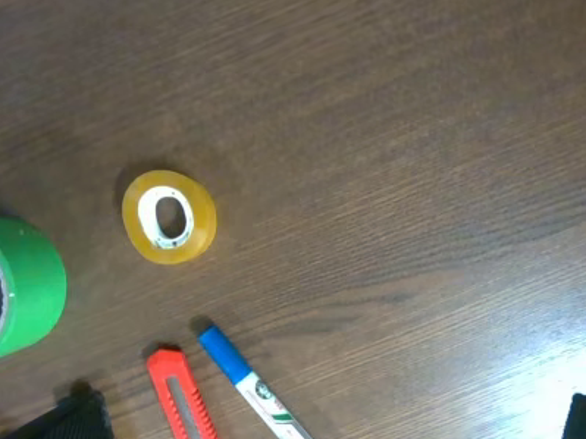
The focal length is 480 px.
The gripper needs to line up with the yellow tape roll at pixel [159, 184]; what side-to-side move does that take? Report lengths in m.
0.112 to the left
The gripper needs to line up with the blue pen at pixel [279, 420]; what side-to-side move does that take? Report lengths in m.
0.041 to the left
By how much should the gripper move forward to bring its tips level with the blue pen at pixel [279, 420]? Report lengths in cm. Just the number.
15.5
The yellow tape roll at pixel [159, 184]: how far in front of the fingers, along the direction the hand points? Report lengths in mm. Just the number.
203
